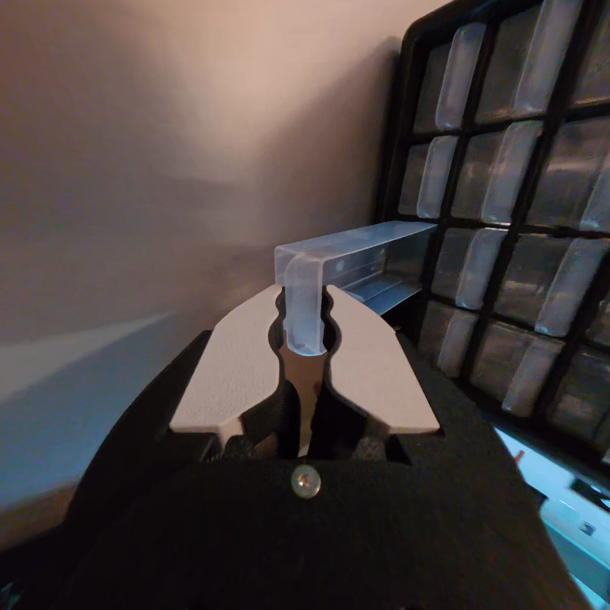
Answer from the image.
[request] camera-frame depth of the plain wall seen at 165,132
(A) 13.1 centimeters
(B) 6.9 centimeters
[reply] A
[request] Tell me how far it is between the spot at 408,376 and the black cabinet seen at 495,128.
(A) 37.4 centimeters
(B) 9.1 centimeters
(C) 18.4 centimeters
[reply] C
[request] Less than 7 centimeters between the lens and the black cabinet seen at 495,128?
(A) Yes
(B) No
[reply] B
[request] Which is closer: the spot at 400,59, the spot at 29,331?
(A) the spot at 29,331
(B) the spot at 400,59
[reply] A
